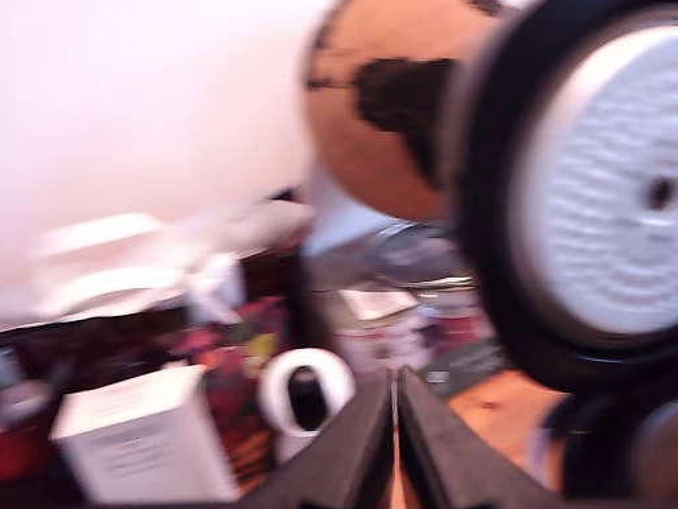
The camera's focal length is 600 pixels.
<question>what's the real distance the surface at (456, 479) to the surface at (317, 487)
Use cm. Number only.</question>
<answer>1.9</answer>
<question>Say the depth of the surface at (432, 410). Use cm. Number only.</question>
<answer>10.7</answer>
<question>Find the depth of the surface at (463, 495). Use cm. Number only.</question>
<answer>7.9</answer>
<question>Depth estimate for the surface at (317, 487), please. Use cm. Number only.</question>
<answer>8.4</answer>
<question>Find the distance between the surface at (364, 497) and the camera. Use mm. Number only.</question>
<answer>90</answer>
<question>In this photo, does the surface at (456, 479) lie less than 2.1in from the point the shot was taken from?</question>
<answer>No</answer>
